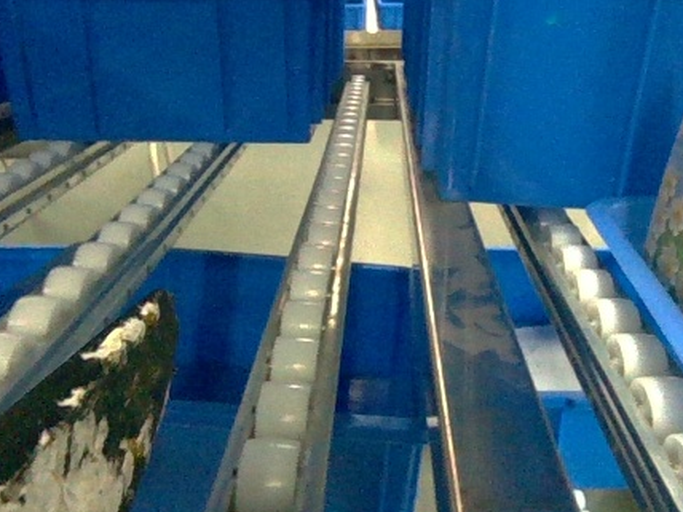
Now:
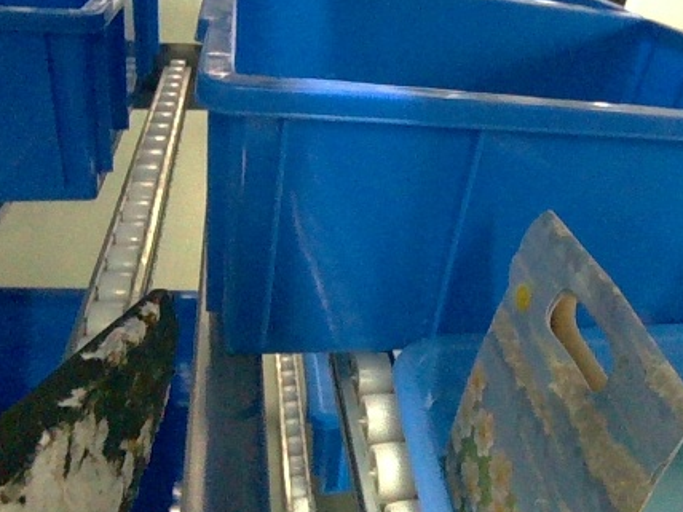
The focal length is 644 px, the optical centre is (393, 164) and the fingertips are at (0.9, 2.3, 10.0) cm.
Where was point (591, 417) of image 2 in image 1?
out of view
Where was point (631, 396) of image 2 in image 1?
out of view
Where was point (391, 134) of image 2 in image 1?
out of view
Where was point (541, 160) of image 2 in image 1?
out of view
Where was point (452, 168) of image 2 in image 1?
[634, 19]
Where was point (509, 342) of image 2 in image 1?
out of view
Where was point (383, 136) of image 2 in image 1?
out of view
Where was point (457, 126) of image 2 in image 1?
out of view
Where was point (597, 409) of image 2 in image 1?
out of view
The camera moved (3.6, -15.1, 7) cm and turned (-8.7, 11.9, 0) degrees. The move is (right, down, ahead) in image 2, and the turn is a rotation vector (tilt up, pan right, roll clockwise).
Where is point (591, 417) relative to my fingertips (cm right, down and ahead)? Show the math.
Same point in image 1: out of view, so can't triangulate
Estimated depth ≈ 22.3 cm
Right of the camera = (x - centre x) · depth / focal length = (591 - 393) · 22.3 / 644 = 6.9 cm
Down from the camera = (y - centre y) · depth / focal length = (417 - 164) · 22.3 / 644 = 8.8 cm
Offset = (right, down, depth) - fingertips = (6.9, 8.8, 22.3) - (0.9, 2.3, 10.0) = (6.0, 6.5, 12.3) cm
Between the fingers? no
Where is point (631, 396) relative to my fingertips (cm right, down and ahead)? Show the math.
Same point in image 1: out of view, so can't triangulate
Estimated depth ≈ 20.5 cm
Right of the camera = (x - centre x) · depth / focal length = (631 - 393) · 20.5 / 644 = 7.6 cm
Down from the camera = (y - centre y) · depth / focal length = (396 - 164) · 20.5 / 644 = 7.4 cm
Offset = (right, down, depth) - fingertips = (7.6, 7.4, 20.5) - (0.9, 2.3, 10.0) = (6.7, 5.1, 10.5) cm
Between the fingers? no
